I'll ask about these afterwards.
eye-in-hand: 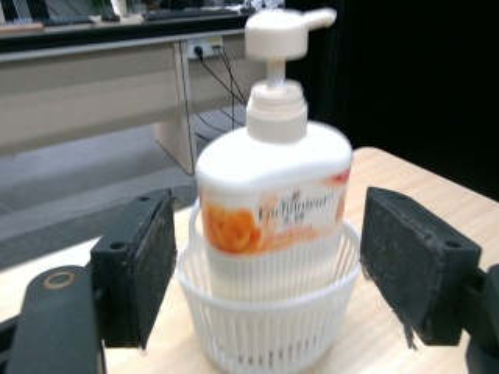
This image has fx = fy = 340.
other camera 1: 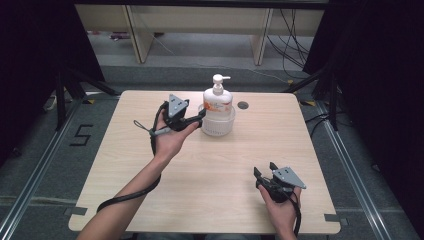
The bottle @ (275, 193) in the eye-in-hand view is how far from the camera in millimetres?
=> 185
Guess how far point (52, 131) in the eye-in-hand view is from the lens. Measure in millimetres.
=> 1403
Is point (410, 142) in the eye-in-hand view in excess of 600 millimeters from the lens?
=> yep
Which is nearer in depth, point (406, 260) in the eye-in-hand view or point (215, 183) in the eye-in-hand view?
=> point (406, 260) in the eye-in-hand view
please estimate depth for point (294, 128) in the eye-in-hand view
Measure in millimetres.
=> 187
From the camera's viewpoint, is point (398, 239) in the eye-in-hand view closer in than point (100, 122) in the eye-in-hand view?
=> yep
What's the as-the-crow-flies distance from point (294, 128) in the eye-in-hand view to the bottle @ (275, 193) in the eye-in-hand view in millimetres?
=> 38
